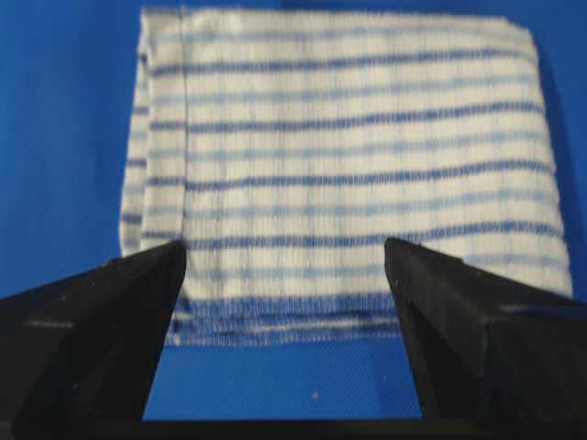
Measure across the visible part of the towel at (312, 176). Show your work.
Physical span: about 17.7 cm
Endpoints: (125, 176), (554, 176)
Apparent span = 554 - 125 = 429 px
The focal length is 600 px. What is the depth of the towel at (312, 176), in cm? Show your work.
Depth = focal length * physical span / apparent span = 600 * 17.7 / 429 = 24.8 cm
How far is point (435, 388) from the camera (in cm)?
12.7
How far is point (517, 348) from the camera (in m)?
0.083
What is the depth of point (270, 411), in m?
0.227
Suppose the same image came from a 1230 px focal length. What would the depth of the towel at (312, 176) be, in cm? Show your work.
Depth = focal length * physical span / apparent span = 1230 * 17.7 / 429 = 50.7 cm
